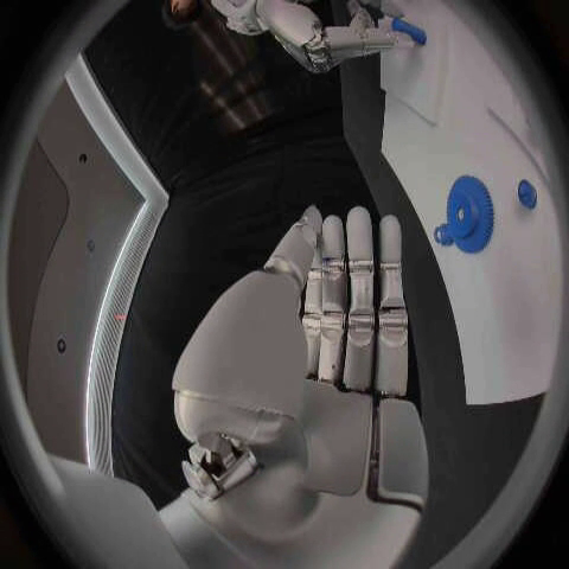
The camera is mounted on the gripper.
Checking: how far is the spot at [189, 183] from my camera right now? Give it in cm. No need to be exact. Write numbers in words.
One hundred twenty-two centimetres
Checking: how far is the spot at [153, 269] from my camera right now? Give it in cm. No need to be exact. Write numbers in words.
One hundred two centimetres
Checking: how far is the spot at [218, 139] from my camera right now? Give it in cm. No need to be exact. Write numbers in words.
Ninety-six centimetres
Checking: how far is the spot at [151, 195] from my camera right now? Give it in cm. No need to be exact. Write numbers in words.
One hundred eleven centimetres
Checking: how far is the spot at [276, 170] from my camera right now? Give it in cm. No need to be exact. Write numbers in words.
Ninety-six centimetres
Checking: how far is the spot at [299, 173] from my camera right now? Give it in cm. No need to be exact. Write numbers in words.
Eighty-nine centimetres
